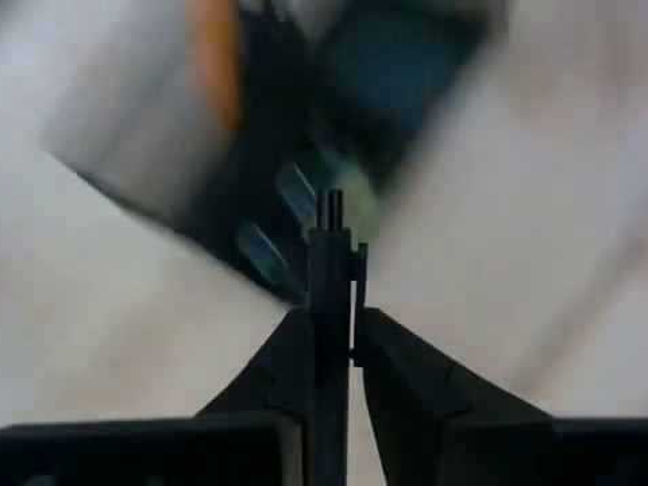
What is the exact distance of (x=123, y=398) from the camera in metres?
0.259

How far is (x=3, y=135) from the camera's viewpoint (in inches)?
13.21

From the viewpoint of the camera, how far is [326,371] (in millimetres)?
95

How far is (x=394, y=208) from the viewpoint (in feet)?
0.841

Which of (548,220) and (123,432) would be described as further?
(548,220)

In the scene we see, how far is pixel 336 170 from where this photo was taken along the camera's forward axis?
25.9 centimetres

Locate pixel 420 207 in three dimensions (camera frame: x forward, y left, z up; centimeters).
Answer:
(25.4, -5.4, 2.0)

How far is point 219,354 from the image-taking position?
0.838 feet

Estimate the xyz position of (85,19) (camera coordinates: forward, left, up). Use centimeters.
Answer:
(34.6, 19.6, 18.4)

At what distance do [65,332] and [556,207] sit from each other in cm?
30.9

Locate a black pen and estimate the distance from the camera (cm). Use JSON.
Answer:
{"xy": [328, 292], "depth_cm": 10.0}

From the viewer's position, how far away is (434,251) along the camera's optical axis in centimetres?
24.6

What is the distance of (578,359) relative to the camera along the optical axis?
0.719 ft

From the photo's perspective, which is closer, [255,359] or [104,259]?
[255,359]

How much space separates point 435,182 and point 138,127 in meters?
0.213

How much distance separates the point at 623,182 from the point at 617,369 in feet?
0.311

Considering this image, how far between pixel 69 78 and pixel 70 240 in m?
0.137

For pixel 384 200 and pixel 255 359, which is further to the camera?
pixel 384 200
